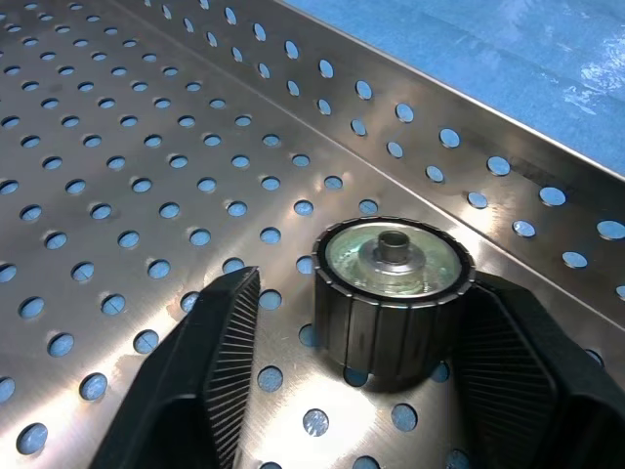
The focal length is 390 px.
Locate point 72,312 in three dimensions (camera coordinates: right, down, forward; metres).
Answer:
(-0.068, 0.022, 0.110)

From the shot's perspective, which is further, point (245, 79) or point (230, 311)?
point (245, 79)

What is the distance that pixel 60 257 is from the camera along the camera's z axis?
0.120 m

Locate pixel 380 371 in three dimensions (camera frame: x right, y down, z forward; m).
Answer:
(0.018, 0.033, 0.094)

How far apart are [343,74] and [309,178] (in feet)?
0.123

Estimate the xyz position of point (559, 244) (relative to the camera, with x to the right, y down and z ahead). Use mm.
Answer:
(72, 3, 109)

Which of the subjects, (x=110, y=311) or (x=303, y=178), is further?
(x=303, y=178)

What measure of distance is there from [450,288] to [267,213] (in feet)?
0.223

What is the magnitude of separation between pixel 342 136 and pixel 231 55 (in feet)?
0.208

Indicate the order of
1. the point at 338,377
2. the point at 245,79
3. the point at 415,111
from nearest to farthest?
the point at 338,377, the point at 415,111, the point at 245,79

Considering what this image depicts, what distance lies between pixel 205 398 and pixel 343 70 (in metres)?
0.112

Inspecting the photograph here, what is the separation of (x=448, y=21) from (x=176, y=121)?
0.154 metres

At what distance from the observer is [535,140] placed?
99 mm

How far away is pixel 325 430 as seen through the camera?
0.092 meters

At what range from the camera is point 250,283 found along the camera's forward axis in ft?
0.296

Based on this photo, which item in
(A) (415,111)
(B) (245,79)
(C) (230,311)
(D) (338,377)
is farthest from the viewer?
(B) (245,79)

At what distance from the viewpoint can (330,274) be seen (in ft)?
0.291

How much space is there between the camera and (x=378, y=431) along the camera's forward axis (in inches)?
3.60

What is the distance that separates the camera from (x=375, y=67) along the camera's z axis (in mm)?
123

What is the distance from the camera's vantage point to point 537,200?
4.24 inches

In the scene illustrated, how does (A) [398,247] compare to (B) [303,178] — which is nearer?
(A) [398,247]

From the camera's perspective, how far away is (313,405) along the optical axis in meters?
0.095

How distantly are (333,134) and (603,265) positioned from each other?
97 mm
